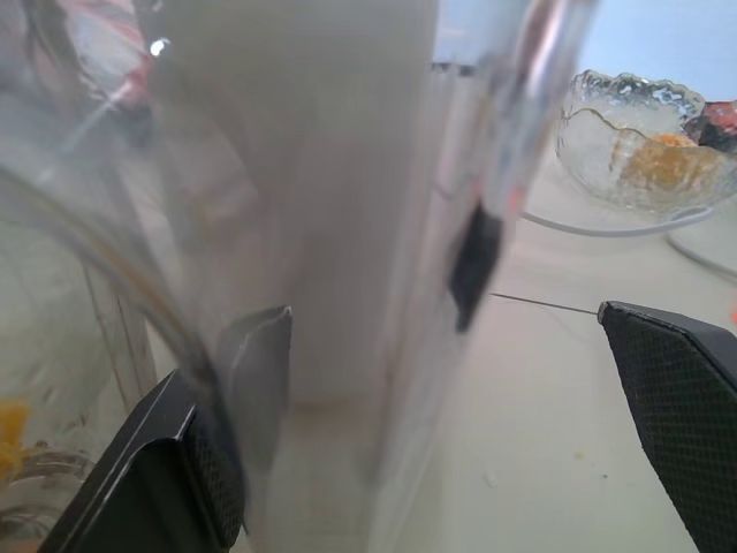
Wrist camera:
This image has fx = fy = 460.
> Depth to the spot at pixel (652, 201), please. A rough figure will do.
About 35 cm.
> Depth to the spot at pixel (503, 486), please. A rough figure will do.
About 17 cm.
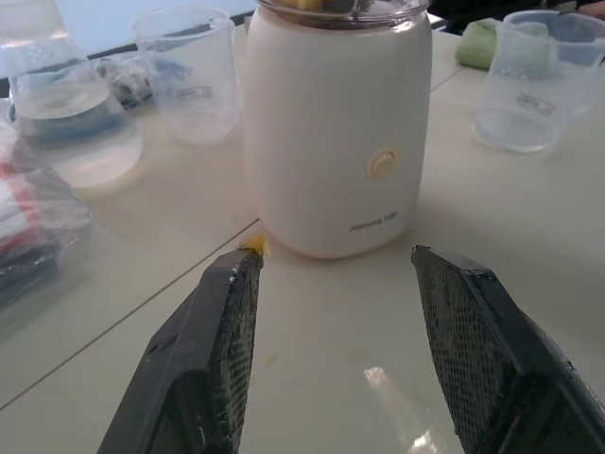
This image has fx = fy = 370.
> Depth to the spot at pixel (22, 68), please. A rough figure will do.
About 30 cm.
> Depth to the spot at pixel (501, 136), please. A rough figure will do.
About 40 cm.
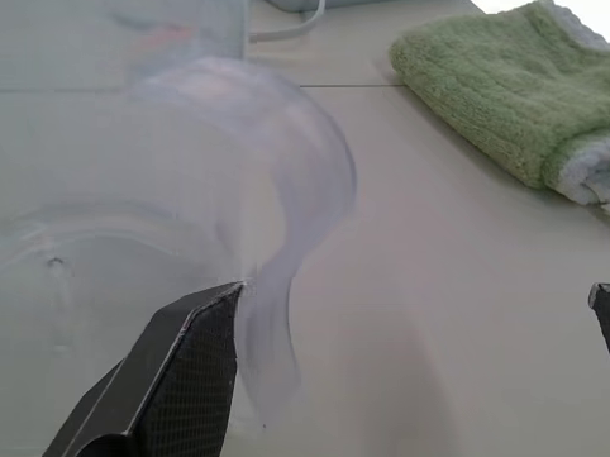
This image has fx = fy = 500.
> Depth to the spot at pixel (495, 44), please. A rough figure will do.
About 29 cm.
> Depth to the spot at pixel (146, 339), please. A rough figure will do.
About 7 cm.
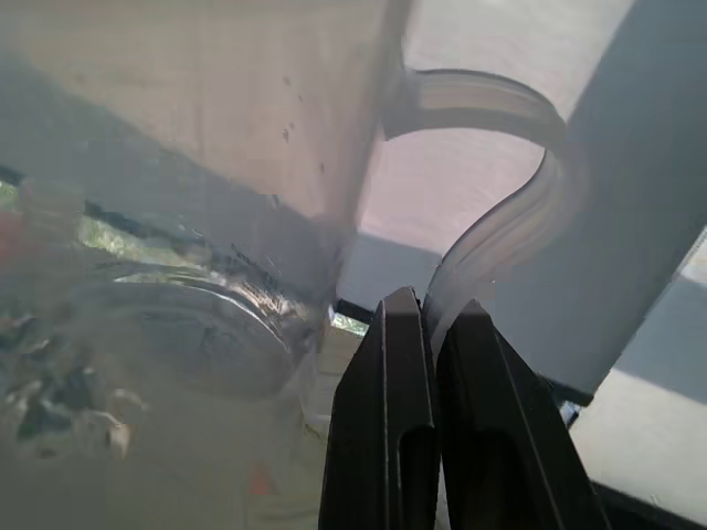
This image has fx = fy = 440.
> Depth to the spot at pixel (357, 360), please. A rough figure will do.
About 7 cm.
> Depth to the spot at pixel (471, 369), please. A rough figure will do.
About 7 cm.
